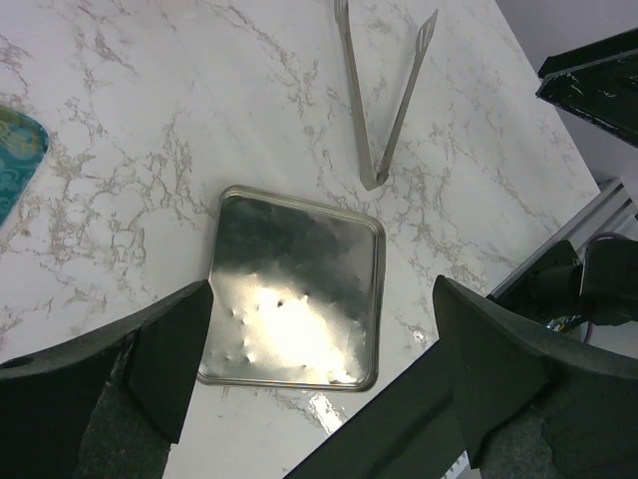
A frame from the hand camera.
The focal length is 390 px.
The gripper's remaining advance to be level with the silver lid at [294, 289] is 13.2 centimetres.
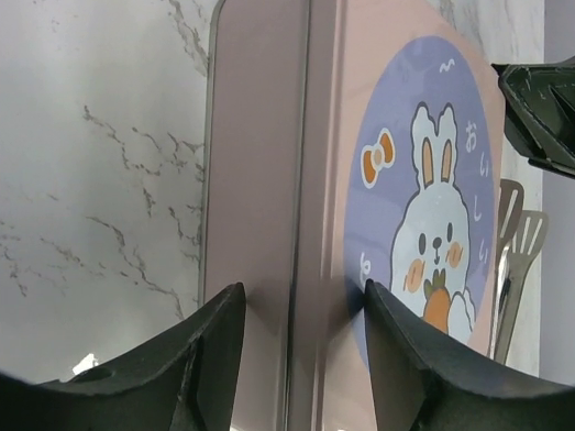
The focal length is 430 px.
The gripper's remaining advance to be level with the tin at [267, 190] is 2.3 centimetres.
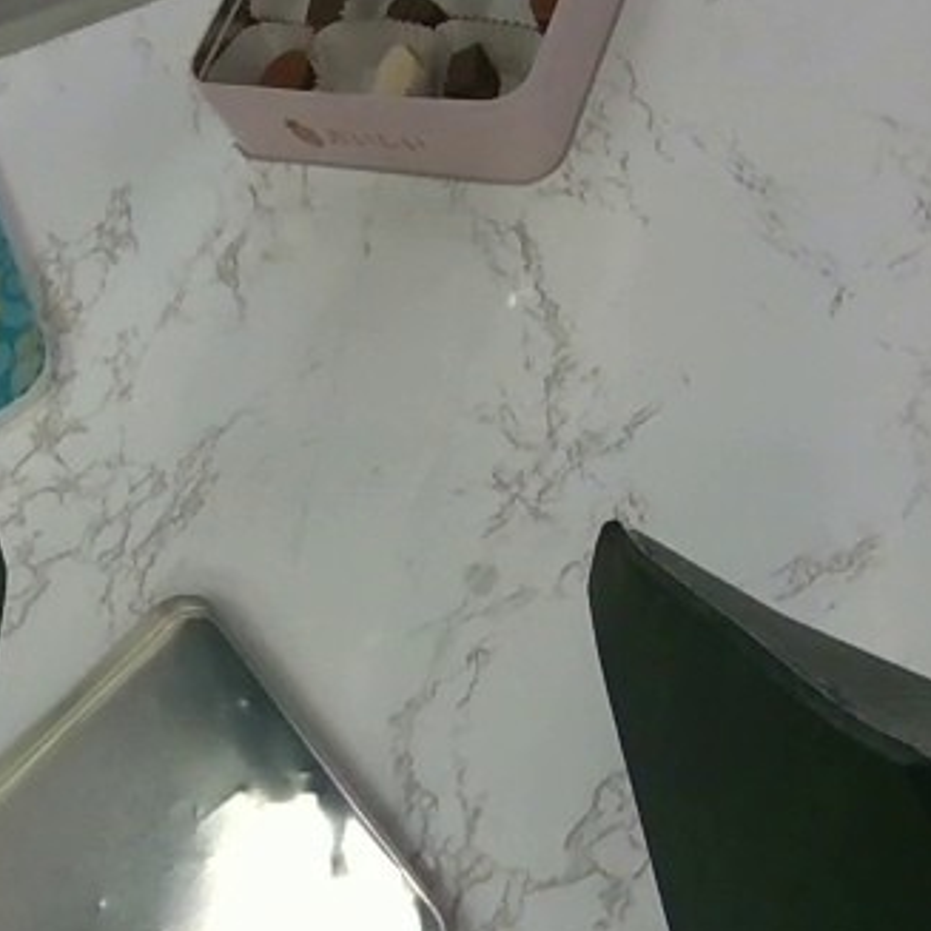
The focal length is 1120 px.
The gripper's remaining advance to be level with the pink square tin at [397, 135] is 34.1 centimetres.
